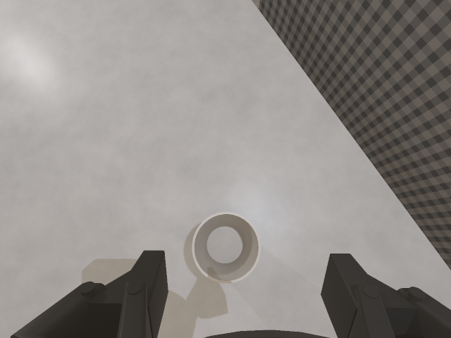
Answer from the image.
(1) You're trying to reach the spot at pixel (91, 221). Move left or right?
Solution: left
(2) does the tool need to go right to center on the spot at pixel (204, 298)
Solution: nope
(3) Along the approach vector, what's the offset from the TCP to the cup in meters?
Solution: 0.239 m
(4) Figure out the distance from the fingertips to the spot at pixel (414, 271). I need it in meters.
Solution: 0.426 m
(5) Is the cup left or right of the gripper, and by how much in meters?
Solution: 0.007 m to the left
